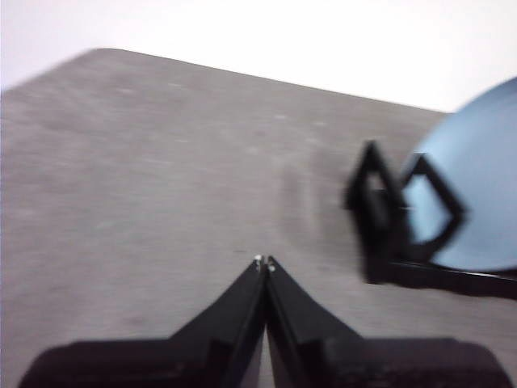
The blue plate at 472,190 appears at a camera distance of 35.2 cm.
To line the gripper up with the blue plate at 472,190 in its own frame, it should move 19.9 cm right and 4.8 cm down.
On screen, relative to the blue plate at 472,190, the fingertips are lower.
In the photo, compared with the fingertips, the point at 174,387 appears lower.
